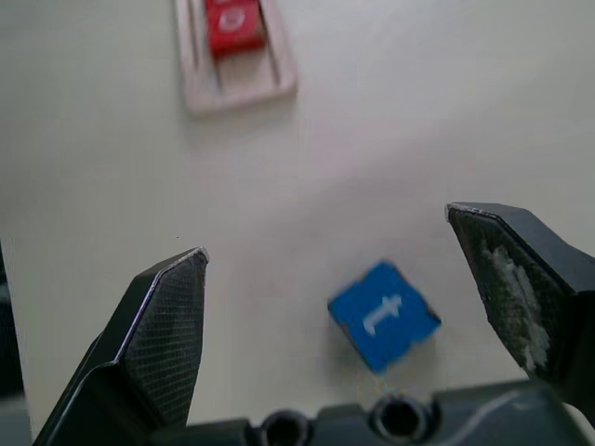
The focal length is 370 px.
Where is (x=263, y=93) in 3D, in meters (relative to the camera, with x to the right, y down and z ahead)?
(-0.016, -0.070, 0.197)

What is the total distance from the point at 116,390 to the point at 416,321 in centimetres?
10.4

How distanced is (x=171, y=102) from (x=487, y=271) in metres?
0.181

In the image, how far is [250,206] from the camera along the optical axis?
0.174m

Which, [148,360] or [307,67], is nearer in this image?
[148,360]

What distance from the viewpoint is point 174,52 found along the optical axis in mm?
213

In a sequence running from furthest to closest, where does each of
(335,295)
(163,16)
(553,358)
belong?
(163,16) → (335,295) → (553,358)

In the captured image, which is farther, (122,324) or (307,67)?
(307,67)

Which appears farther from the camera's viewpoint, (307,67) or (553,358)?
(307,67)

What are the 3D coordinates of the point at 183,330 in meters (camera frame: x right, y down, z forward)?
(-0.025, 0.024, 0.083)

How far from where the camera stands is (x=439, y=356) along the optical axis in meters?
0.142

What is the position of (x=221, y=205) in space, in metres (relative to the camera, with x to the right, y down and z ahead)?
(-0.034, -0.008, 0.175)

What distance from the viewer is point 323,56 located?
205 mm

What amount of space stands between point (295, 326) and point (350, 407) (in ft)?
0.308

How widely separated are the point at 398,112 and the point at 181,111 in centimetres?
11.6

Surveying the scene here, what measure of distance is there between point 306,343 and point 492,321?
0.082 m

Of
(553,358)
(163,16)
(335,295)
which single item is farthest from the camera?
(163,16)

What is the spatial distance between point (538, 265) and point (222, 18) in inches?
8.11

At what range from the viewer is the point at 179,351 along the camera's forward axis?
79 millimetres

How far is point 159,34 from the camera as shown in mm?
219

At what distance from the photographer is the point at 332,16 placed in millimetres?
218

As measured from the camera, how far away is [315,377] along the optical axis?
0.148 meters

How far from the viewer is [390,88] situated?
0.197 m
